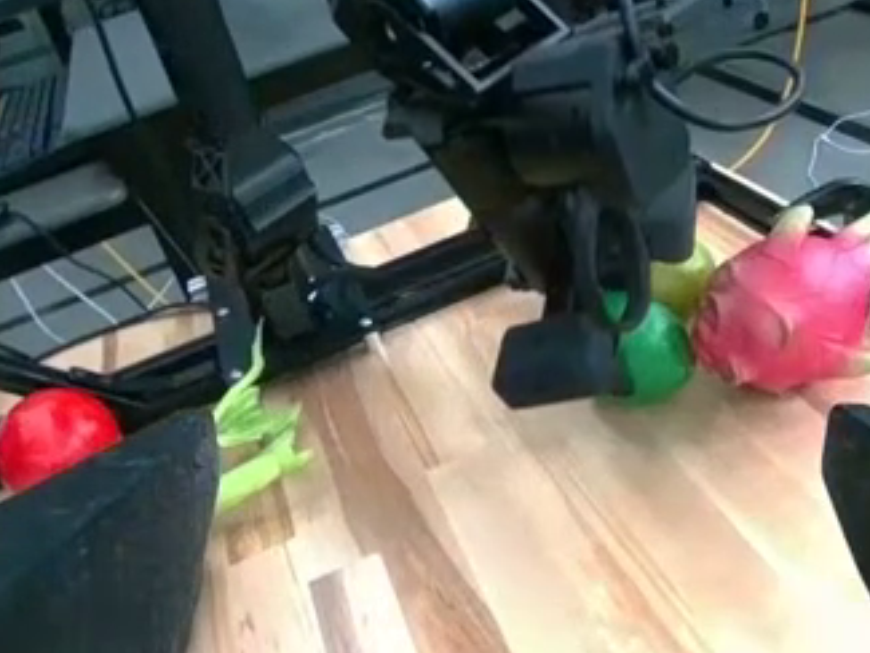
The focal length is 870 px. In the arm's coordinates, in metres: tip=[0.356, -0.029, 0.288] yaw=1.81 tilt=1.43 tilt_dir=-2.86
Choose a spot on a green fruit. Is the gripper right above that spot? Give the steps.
Green fruit: pixel (654, 354)
Going straight down, the gripper lands: below the picture
Gap right in the picture ≈ 0.050 m
Gap up in the picture ≈ 0.357 m
Picture right, in the arm's axes = (cos(yaw), sin(yaw)) = (cos(1.81), sin(1.81)) = (-0.237, 0.972)
Picture up, in the arm's axes = (-sin(yaw), cos(yaw)) = (-0.972, -0.237)
Move = gap right × picture right + gap up × picture up = 0.050 × (-0.237, 0.972) + 0.357 × (-0.972, -0.237) = (-0.359, -0.036) m
New position = tip + move = (0.356, -0.029) + (-0.359, -0.036) = (-0.003, -0.065) m
Distance to move = √((-0.359)² + (-0.036)²) = 0.361 m
Lined up (within 0.02 m)? 0.361 ≥ 0.02, so no
